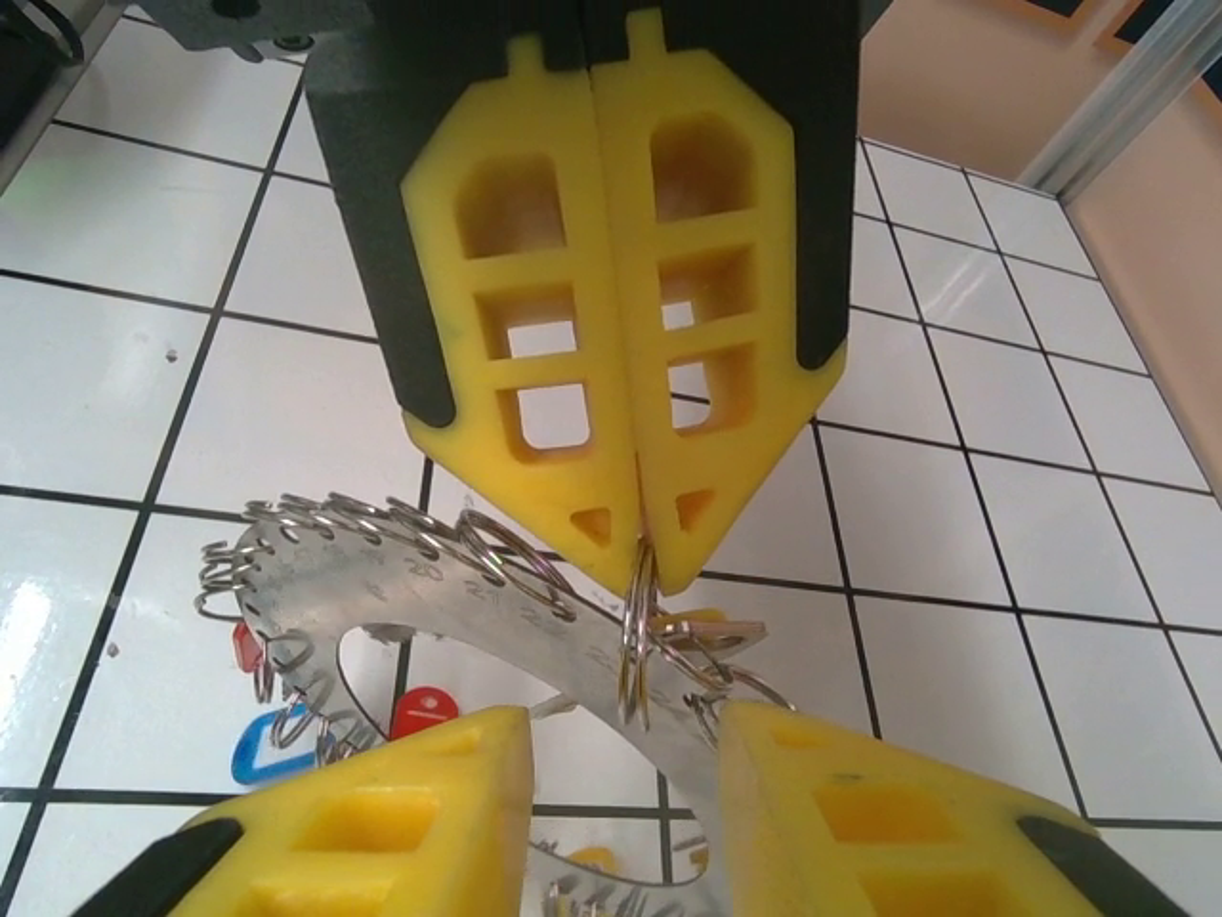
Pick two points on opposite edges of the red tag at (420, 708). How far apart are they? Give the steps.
Physical span ≈ 2.1 cm
Opposite edges: (394, 718), (451, 697)
Apparent span = √((451 - 394)² + (718 - 697)²) = 61 px
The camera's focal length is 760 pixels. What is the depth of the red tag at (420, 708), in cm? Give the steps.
Distance from the camera = focal length · physical span / apparent span = 760 · 2.1 / 61 = 26.2 cm
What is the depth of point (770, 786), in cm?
6.9
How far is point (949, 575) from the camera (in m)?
0.383
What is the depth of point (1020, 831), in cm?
6.1
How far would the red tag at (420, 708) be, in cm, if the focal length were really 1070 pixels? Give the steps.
Distance from the camera = focal length · physical span / apparent span = 1070 · 2.1 / 61 = 36.8 cm
